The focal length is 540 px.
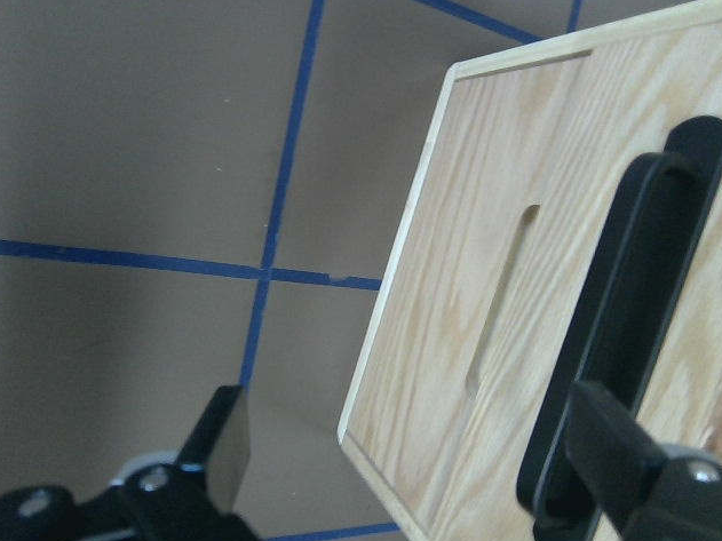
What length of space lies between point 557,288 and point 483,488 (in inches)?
4.58

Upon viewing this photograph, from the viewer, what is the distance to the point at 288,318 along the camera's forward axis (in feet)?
1.44

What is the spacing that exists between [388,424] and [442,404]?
0.07 m

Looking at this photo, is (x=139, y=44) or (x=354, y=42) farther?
(x=354, y=42)

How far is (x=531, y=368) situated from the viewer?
0.926 feet

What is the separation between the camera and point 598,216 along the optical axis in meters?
0.27

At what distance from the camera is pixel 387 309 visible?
0.45 m

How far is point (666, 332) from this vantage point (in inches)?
9.26

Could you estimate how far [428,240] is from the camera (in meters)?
0.41

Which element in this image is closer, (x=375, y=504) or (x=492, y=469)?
(x=492, y=469)

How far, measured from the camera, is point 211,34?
0.37 m

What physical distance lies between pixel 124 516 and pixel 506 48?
45.9 centimetres

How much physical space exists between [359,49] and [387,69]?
0.03 metres

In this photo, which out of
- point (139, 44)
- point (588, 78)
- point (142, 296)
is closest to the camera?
point (588, 78)

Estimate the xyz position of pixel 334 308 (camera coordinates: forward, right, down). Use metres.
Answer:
(0.451, -0.022, 0.032)

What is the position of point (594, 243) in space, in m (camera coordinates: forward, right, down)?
(0.269, 0.118, -0.014)

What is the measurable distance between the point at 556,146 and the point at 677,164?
90 mm

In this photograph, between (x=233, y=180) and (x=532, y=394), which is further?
(x=233, y=180)

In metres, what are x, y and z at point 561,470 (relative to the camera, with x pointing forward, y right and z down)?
(0.233, 0.088, 0.088)

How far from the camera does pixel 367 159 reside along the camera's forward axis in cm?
43.1

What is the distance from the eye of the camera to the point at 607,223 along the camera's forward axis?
0.24m

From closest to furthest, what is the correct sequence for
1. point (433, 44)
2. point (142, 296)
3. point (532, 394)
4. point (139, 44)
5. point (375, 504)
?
point (532, 394) → point (139, 44) → point (142, 296) → point (433, 44) → point (375, 504)

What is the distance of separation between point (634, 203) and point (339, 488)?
1.242 ft
